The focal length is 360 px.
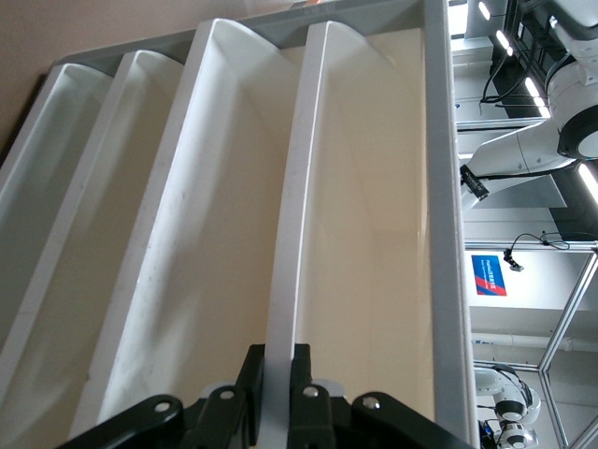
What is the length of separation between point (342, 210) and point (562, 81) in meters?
0.46

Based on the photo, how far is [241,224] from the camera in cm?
23.3

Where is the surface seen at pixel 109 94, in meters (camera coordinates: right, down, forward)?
(-0.125, -0.087, 0.234)

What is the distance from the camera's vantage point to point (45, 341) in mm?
183

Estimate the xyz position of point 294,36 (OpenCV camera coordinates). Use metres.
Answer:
(-0.004, -0.118, 0.221)

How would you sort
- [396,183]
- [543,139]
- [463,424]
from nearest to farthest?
[463,424]
[396,183]
[543,139]

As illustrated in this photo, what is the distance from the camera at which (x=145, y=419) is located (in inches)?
4.08

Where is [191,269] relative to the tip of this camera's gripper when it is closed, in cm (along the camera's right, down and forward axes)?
(-4.7, -4.1, 2.2)

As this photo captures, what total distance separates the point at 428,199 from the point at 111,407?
0.15 metres

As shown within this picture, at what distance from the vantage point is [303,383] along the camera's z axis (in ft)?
0.42

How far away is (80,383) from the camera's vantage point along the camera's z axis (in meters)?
0.20

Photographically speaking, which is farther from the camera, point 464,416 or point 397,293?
point 397,293

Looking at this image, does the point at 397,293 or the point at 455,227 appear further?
the point at 397,293

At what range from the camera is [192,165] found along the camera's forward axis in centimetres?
19.3

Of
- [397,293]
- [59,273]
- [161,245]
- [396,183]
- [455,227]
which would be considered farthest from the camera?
[397,293]

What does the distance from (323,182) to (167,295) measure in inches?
4.06

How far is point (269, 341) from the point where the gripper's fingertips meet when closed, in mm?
30

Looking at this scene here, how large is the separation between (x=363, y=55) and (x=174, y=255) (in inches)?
6.24

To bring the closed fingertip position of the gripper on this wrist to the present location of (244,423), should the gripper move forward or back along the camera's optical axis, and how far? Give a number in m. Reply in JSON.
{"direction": "back", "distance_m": 0.050}

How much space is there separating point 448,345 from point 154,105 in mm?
237

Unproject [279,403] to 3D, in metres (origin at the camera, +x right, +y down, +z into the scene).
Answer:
(-0.008, 0.064, 0.132)

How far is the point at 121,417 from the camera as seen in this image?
105 millimetres

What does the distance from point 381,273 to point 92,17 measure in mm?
391

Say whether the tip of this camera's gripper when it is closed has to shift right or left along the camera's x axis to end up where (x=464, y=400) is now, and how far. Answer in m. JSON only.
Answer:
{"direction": "right", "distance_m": 0.063}

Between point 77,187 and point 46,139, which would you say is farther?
point 46,139

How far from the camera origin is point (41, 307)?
18.3 centimetres

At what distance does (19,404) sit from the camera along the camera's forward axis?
17.2 cm
